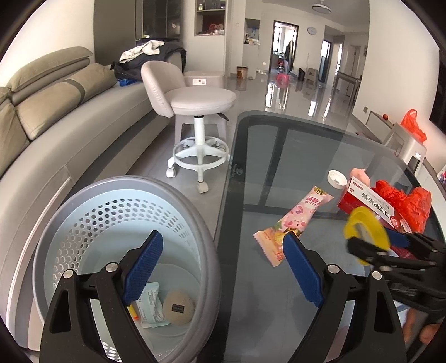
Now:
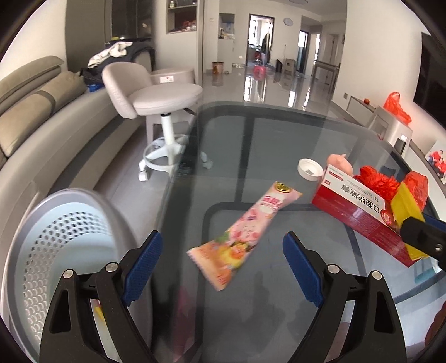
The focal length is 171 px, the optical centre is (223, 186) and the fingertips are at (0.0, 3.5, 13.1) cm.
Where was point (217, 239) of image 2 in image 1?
[273, 226]
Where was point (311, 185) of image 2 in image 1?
[337, 192]
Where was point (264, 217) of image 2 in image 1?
[309, 211]
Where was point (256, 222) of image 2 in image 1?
[303, 214]
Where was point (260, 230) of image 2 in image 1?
[306, 220]
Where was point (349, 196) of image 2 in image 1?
[368, 202]
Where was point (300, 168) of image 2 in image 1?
[330, 177]
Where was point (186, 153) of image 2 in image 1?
[236, 155]
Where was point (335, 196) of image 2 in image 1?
[357, 202]
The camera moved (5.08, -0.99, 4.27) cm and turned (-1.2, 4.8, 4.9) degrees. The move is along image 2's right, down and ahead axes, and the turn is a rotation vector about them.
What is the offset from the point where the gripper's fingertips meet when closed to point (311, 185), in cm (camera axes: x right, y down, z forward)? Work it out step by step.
Match in image 1: (337, 192)
Lens distortion: too large to triangulate
Depth by eye ≈ 22.0 cm
Right of the camera ≈ 12.5 cm
Down from the camera ≈ -0.1 cm
Offset = (right, down, depth) − fingertips = (12.5, -0.1, 22.0) − (0.0, 3.5, 13.1) = (12.5, -3.6, 8.9) cm
Would the fingertips close on that exact spot? no
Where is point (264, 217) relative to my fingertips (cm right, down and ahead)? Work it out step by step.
Match in image 1: (309, 211)
Lens distortion: too large to triangulate
Depth by eye ≈ 14.8 cm
Right of the camera ≈ 3.7 cm
Down from the camera ≈ 2.7 cm
Offset = (right, down, depth) − fingertips = (3.7, 2.7, 14.8) − (0.0, 3.5, 13.1) = (3.7, -0.8, 1.7) cm
Would the fingertips close on that exact spot? no
